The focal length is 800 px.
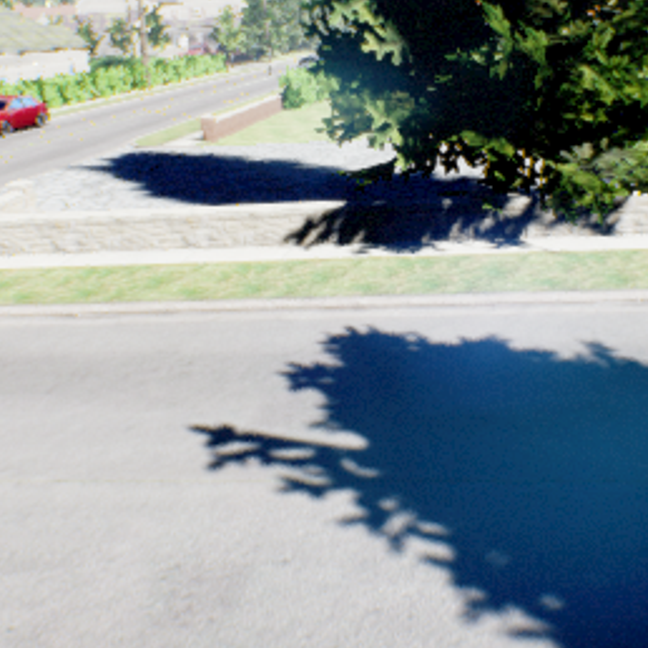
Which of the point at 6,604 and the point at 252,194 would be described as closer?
the point at 6,604

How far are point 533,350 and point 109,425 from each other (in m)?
4.77

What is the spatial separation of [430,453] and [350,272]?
5454 millimetres

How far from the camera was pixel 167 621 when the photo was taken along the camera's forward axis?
19.8 ft

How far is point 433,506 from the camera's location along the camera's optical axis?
6876 millimetres

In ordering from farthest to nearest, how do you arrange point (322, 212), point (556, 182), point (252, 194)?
point (252, 194)
point (322, 212)
point (556, 182)

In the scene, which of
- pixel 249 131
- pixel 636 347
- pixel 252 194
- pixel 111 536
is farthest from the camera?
pixel 249 131

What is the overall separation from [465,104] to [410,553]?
8.60m

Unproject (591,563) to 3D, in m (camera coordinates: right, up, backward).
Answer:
(1.95, -1.68, -5.98)

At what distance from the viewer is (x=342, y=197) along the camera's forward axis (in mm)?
18465

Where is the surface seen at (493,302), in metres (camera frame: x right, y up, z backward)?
(2.37, 0.34, -11.05)

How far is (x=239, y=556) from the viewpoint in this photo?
660 centimetres

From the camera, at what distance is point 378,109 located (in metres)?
11.9

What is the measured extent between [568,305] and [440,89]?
4.77 meters

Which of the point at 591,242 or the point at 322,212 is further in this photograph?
the point at 322,212

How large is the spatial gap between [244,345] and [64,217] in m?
6.32

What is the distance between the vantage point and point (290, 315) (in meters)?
11.5

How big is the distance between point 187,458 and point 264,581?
2.07 metres

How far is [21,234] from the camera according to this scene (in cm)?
1547

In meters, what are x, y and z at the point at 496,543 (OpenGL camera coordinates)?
(1.33, -1.61, -6.33)

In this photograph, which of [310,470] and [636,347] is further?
[636,347]

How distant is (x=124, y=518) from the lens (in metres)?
7.26

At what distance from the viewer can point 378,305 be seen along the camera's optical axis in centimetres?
1140
